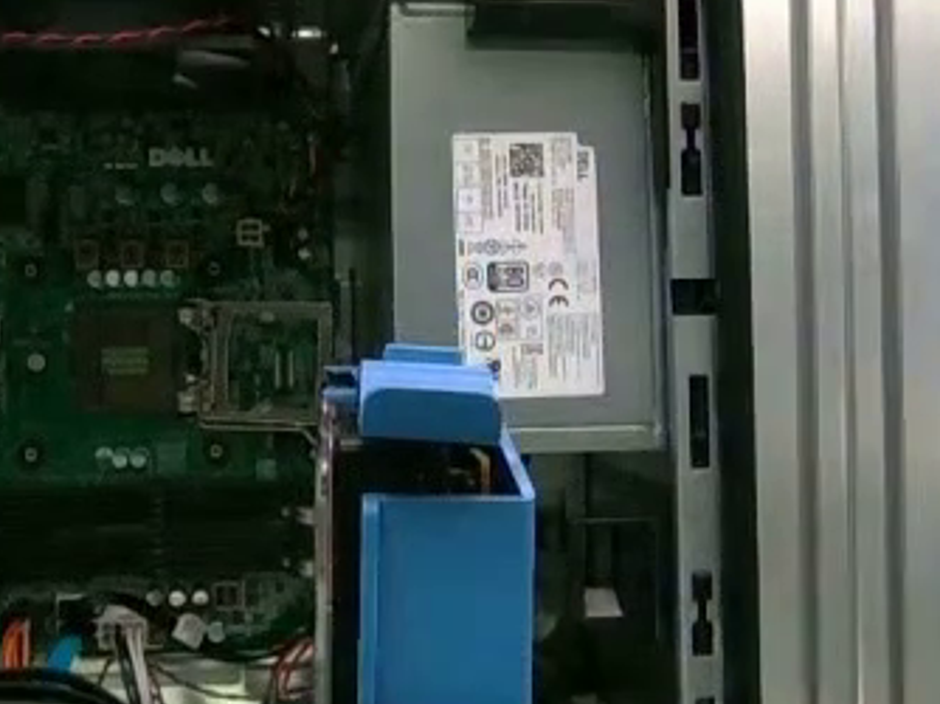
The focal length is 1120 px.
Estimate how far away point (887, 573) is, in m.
0.49
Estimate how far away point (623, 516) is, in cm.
33.5
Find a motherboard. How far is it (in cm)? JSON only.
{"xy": [37, 322], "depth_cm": 45.5}
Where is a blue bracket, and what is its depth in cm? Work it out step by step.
Position in the image: (443, 558)
Edges: (361, 533), (533, 533)
Span in pixels = 533 - 361 = 172 px
Actual span ≈ 2.0 cm
Distance from the camera = focal length * actual span / span in pixels = 1120 * 2.0 / 172 = 13.0 cm
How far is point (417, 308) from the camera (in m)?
0.33
